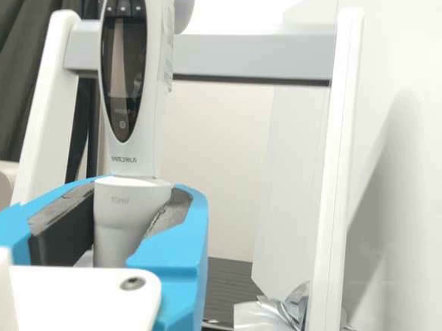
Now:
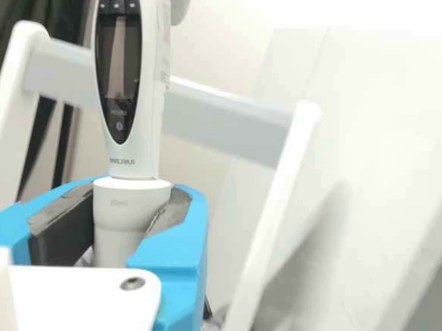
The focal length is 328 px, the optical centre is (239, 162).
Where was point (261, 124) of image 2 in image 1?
[305, 39]
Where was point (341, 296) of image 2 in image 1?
[436, 206]
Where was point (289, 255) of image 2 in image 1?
[358, 201]
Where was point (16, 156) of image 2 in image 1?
[61, 139]
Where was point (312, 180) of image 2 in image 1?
[364, 114]
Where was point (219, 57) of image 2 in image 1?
[228, 92]
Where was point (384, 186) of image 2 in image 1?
out of view
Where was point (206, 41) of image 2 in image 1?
hidden
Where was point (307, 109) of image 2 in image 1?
[349, 12]
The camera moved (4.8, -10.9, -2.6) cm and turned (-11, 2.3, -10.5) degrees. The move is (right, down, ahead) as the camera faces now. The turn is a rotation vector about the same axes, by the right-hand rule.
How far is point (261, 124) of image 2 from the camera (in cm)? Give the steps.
Match in image 1: (305, 39)
Lens distortion: small
Without the rotation = (305, 39) rotated by (11, -2.3, 10.5) degrees = (326, -23)
Disparity in y = -23 - 124 = -147 px
Pixels from centre = -23 - 162 = -185 px
Depth = (focal length * move down - pixels from centre * move ahead) / disparity = (328 * (-10.9) - (-185) * (-2.6)) / (-147) = (-3575.2 - 481) / (-147) = -4056.2 / (-147) = 27.6 cm
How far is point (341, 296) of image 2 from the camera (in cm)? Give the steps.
Match in image 1: (436, 206)
Lens distortion: small
Without the rotation = (436, 206) rotated by (11, -2.3, 10.5) degrees = (410, 175)
Disparity in y = 175 - 296 = -121 px
Pixels from centre = 175 - 162 = 13 px
Depth = (focal length * move down - pixels from centre * move ahead) / disparity = (328 * (-10.9) - 13 * (-2.6)) / (-121) = (-3575.2 - (-33.8)) / (-121) = -3541.4 / (-121) = 29.3 cm
